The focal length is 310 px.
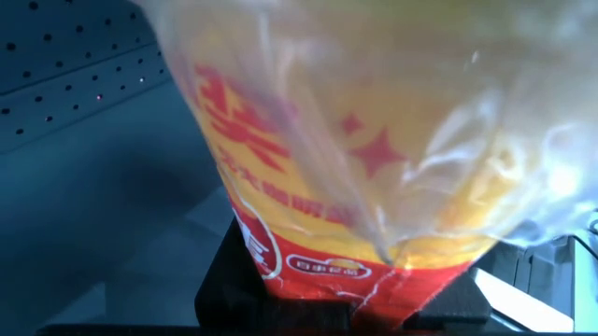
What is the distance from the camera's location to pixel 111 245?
0.823 feet

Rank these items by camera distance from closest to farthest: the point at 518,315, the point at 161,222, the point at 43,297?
the point at 43,297, the point at 161,222, the point at 518,315

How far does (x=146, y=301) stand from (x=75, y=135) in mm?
182

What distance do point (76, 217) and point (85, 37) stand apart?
0.155 m

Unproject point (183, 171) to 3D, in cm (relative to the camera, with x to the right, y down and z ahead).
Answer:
(-11.6, -0.3, 31.3)

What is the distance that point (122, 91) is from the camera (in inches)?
13.03

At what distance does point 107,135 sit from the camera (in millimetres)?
312

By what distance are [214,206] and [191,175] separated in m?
0.042

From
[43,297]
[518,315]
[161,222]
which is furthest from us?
[518,315]

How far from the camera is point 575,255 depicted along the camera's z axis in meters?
0.454

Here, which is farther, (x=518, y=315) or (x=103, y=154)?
(x=518, y=315)

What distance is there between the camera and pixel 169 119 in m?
0.346

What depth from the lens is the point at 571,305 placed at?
403mm

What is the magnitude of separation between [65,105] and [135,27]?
0.325 feet

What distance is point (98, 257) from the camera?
0.243 meters

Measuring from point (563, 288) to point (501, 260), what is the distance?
8.8 centimetres

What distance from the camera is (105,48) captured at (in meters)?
0.284

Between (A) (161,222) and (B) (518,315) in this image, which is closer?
(A) (161,222)

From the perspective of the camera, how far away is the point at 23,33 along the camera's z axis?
0.229 m

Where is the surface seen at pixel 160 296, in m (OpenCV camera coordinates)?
(-0.107, 0.094, 0.239)

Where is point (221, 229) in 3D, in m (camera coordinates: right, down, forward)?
(-0.071, 0.051, 0.287)

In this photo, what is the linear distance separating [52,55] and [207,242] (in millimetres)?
202

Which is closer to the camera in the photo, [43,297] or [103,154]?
[43,297]
